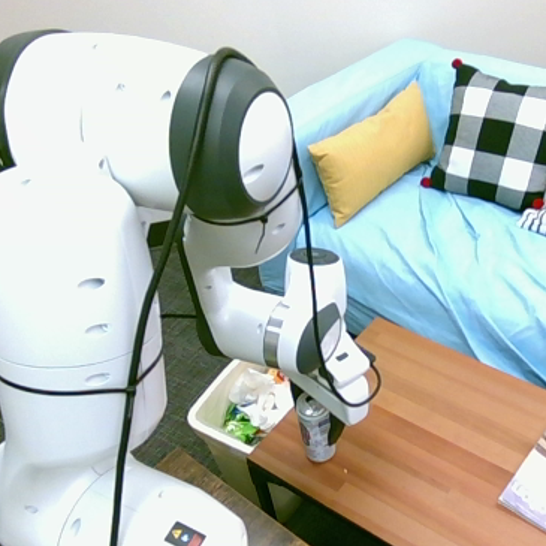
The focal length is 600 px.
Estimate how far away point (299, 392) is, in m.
1.00
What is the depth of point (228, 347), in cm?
77.1
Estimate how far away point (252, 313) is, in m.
0.76
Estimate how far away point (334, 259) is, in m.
0.80
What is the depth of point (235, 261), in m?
0.59
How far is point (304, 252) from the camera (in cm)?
80.3
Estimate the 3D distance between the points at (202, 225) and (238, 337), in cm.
21.8
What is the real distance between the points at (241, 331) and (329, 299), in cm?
12.4
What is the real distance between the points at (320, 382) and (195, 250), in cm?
34.9
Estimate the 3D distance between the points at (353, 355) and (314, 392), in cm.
10.9
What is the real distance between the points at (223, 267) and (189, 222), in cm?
5.9
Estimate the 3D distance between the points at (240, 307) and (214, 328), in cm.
4.2
